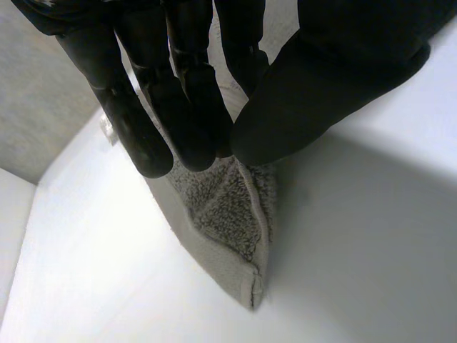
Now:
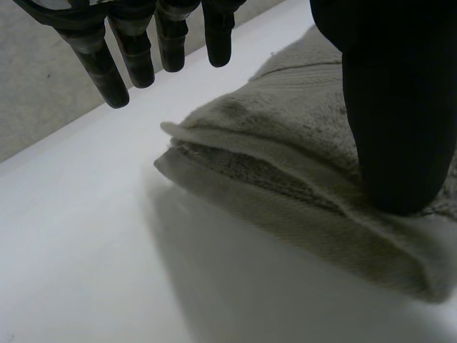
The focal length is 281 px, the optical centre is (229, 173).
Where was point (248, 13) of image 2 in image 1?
out of view
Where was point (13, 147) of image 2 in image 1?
[91, 108]
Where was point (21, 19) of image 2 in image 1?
out of view
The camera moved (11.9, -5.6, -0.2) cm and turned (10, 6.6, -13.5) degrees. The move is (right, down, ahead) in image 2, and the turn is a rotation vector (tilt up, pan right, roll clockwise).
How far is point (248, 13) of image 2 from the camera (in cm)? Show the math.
In image 1: out of view, so can't triangulate
Estimated depth ≈ 70.6 cm
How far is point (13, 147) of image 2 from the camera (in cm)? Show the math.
In image 1: (91, 108)
Lens distortion: small
Corrected for the turn = (91, 108) rotated by (-10, -6.6, 13.5) degrees = (69, 121)
Parallax in x = 69 - 13 = 56 px
Pixels from centre = 69 - 229 = -160 px
Depth = (focal length × move right - pixels from centre × move ahead) / parallax = (281 × 11.9 - (-160) × (-0.2)) / 56 = (3343.9 - 32) / 56 = 3311.9 / 56 = 59.1 cm
